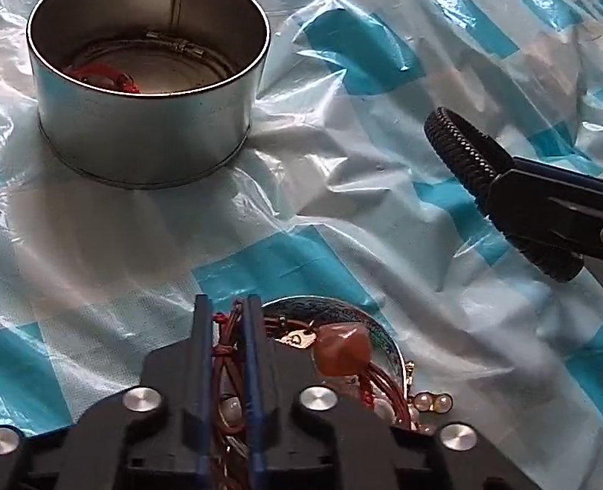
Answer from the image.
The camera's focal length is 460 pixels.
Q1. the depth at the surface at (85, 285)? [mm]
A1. 140

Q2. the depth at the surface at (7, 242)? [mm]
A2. 135

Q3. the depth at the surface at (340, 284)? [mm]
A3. 168

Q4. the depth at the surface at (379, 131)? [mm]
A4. 220

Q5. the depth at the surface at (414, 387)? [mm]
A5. 149

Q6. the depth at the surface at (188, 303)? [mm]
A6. 149

